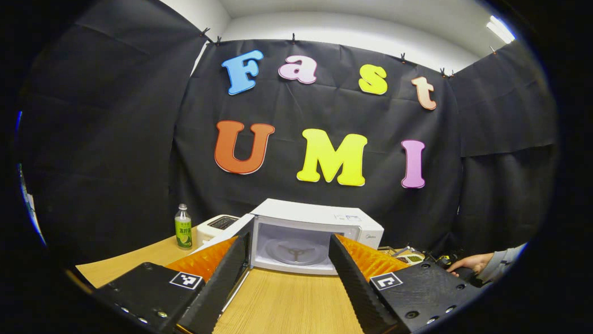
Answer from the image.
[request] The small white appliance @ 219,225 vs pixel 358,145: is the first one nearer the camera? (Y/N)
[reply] Y
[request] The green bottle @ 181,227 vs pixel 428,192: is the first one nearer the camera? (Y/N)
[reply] Y
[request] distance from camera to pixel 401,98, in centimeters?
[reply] 90 cm
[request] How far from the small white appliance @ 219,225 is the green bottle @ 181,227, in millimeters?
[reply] 142 mm
